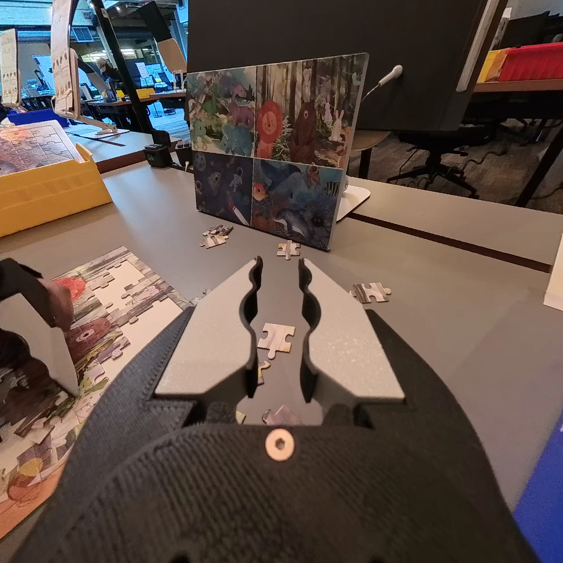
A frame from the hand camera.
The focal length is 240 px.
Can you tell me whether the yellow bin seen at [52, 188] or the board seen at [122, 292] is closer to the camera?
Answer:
board
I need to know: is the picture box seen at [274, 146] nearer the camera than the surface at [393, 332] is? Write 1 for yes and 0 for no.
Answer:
0
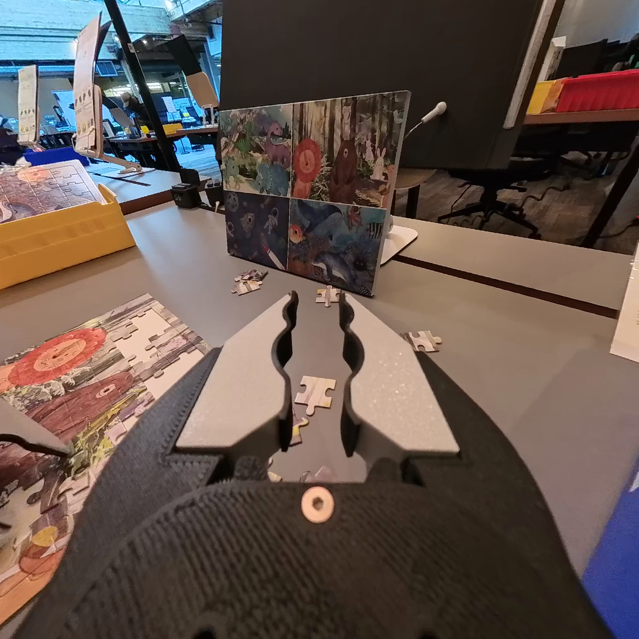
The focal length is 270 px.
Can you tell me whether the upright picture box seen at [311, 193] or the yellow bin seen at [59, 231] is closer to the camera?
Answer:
upright picture box
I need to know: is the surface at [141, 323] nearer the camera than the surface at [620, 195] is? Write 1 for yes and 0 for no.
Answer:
1
